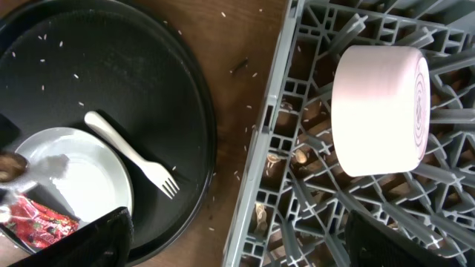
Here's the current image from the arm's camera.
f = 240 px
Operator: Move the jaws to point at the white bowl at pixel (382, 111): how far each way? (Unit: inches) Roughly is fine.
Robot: right: 4in, up: 1in
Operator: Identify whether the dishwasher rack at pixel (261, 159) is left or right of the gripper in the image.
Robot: right
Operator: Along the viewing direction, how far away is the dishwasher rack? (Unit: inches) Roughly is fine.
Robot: approximately 8in
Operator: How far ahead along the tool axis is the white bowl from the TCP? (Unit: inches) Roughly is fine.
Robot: approximately 4in
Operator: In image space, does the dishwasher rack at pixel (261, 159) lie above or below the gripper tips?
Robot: above
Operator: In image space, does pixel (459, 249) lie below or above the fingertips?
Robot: below
